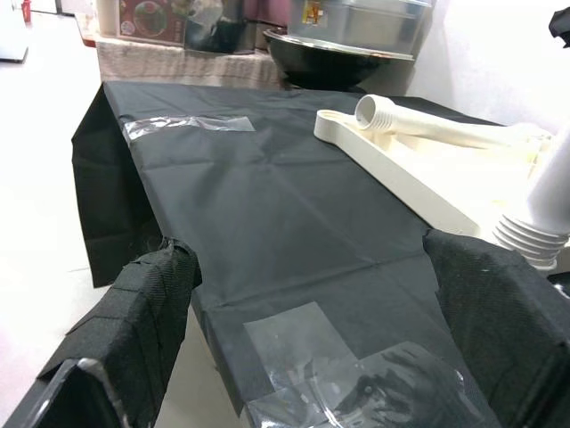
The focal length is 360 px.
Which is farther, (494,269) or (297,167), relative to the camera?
(297,167)

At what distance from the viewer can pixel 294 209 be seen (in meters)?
0.34

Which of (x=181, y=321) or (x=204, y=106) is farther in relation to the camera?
(x=204, y=106)

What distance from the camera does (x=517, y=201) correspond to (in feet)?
0.94

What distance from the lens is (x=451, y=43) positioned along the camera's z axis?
2.985 ft

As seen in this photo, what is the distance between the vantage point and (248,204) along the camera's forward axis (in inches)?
13.03

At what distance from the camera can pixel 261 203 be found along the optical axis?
337 mm

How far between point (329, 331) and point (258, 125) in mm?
360

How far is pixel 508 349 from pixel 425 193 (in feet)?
1.08

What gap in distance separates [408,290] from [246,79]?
1029mm

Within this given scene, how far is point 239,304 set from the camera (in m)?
0.23

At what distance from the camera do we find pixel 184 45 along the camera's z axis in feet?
3.35

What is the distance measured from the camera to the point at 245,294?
234mm

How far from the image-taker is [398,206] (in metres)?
0.40

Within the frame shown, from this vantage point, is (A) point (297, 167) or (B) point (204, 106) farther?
(B) point (204, 106)

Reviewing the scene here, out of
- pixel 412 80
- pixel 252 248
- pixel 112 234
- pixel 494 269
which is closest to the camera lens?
pixel 494 269

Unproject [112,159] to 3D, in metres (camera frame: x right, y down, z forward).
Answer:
(-0.338, -0.096, 0.678)

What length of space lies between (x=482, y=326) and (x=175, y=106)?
526 millimetres

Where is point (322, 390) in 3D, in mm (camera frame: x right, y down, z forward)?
(16, 93, 184)

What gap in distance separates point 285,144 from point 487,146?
324 mm

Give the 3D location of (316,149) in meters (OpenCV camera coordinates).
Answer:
(0.034, -0.082, 0.489)

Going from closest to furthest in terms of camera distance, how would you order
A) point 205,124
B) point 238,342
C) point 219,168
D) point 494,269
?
point 494,269, point 238,342, point 219,168, point 205,124

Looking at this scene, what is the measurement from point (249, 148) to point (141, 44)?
747mm
